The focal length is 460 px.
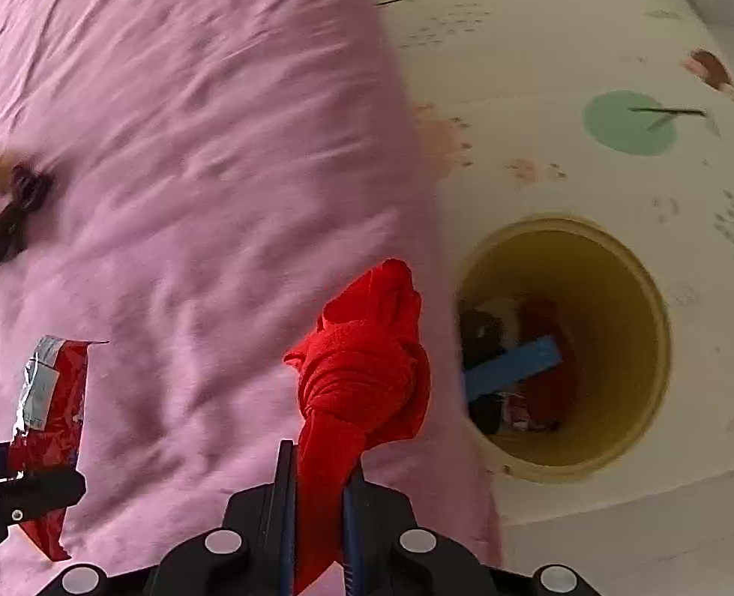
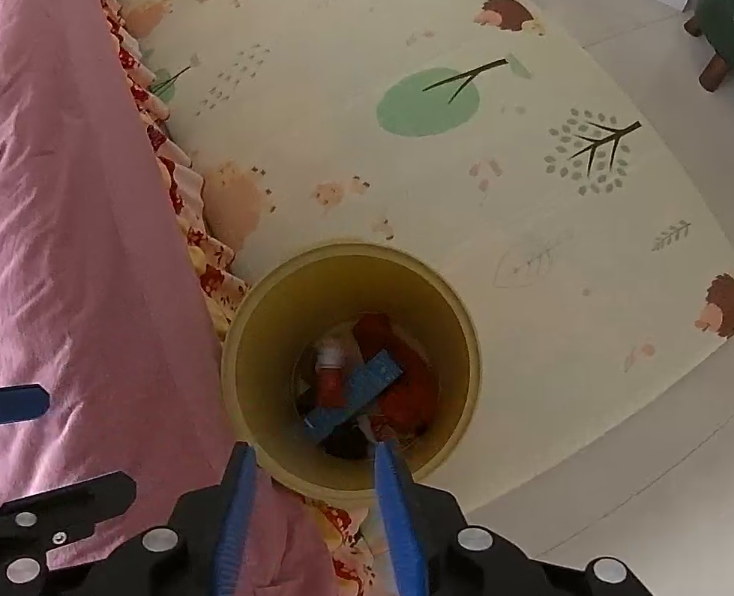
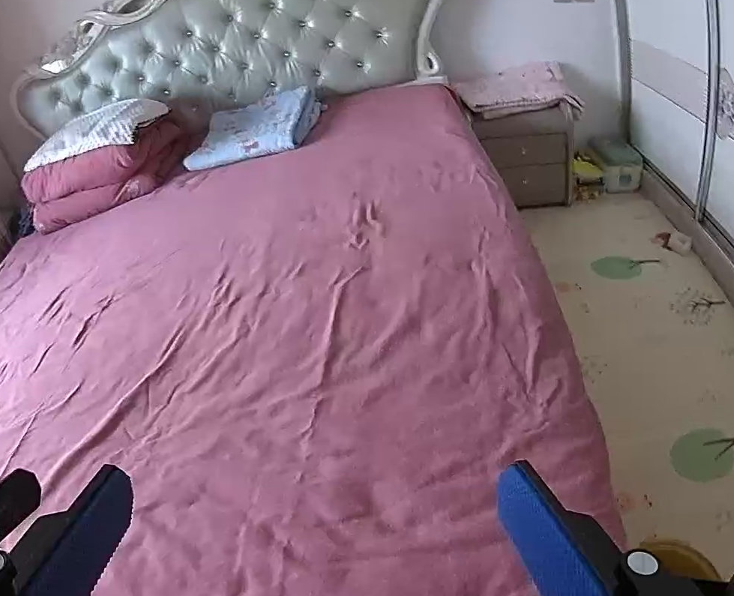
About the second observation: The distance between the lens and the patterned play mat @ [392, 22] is 906 mm.
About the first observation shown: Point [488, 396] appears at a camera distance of 690 mm.
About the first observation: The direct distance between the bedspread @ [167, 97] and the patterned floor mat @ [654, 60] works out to 1009 mm.
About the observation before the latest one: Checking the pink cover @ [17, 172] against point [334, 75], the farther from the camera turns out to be point [334, 75].
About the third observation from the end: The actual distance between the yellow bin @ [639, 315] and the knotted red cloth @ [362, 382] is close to 505 mm.
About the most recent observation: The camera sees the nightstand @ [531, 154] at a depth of 1693 mm.
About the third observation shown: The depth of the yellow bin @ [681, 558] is 552 mm.
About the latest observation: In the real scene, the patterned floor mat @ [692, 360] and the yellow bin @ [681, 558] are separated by 762 mm, point to point.
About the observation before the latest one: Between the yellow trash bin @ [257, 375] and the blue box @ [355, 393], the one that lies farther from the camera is the blue box.
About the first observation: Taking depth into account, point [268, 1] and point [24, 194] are 278 mm apart.
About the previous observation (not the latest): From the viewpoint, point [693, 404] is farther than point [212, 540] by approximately 588 mm.
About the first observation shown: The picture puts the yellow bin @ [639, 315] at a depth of 493 mm.
